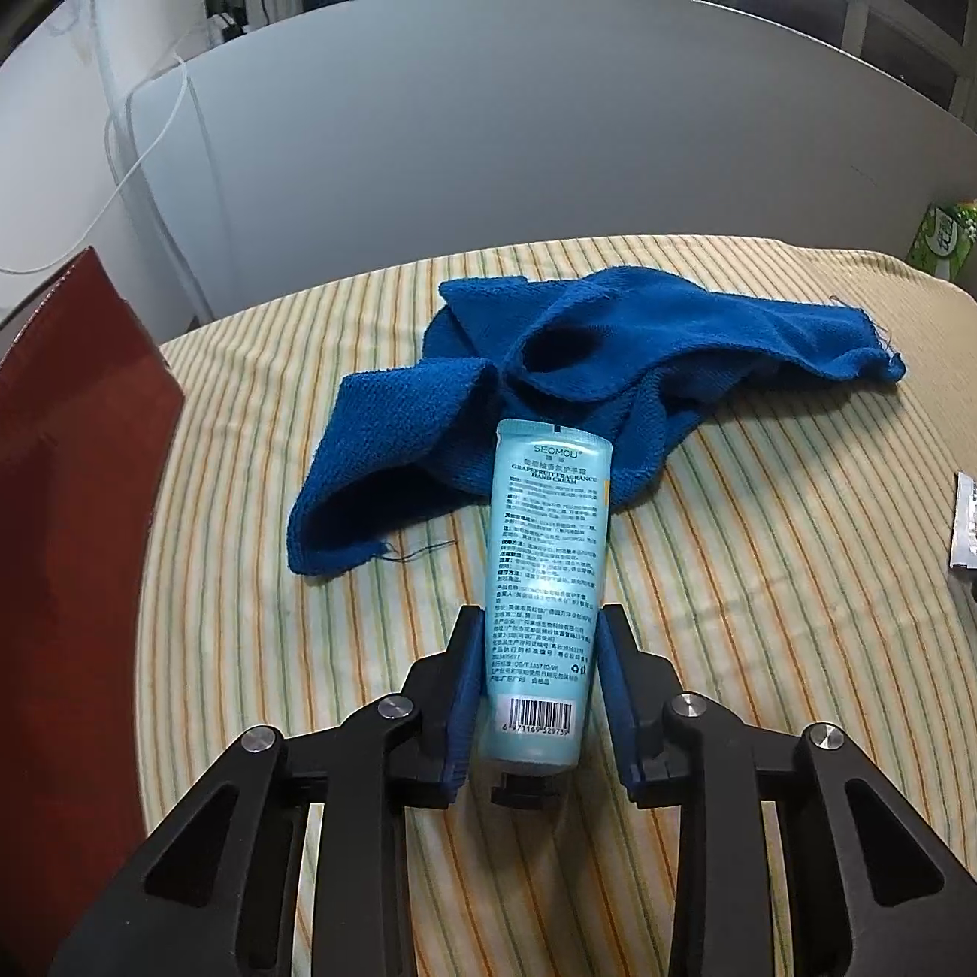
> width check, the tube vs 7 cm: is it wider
no
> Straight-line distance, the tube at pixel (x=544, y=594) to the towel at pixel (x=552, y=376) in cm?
7.1 cm
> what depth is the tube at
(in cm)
11.4 cm
